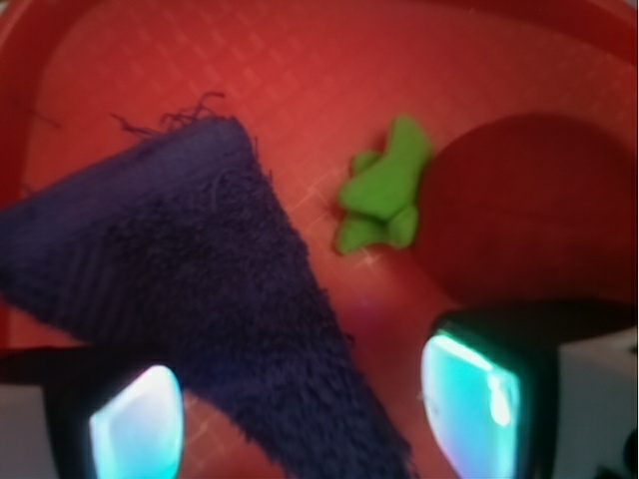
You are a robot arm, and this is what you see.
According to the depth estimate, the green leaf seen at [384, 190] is 81 mm from the camera.
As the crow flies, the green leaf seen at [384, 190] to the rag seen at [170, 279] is 57 mm.
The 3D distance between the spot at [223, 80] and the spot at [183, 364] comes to 77 mm.
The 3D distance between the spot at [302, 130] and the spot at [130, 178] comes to 46 mm.
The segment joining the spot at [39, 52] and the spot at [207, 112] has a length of 57 mm.
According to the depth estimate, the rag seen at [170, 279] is 80 mm from the camera.
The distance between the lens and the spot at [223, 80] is 91 mm.
